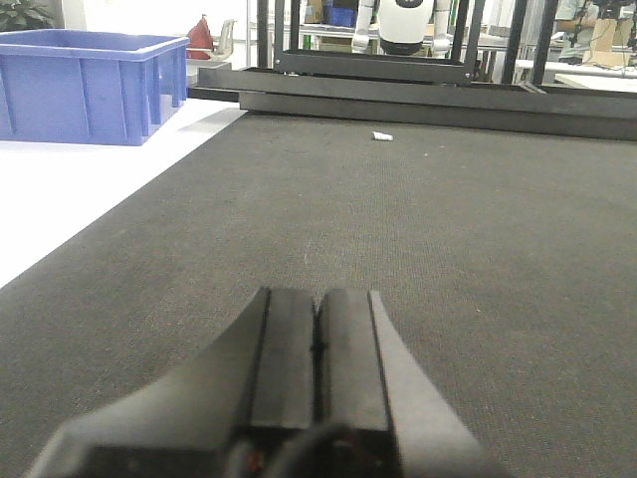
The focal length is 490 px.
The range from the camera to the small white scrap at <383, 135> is 86.8 cm.
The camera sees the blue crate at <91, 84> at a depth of 82.7 cm.
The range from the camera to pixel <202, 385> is 7.7 cm.
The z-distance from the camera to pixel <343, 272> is 42.3 cm.
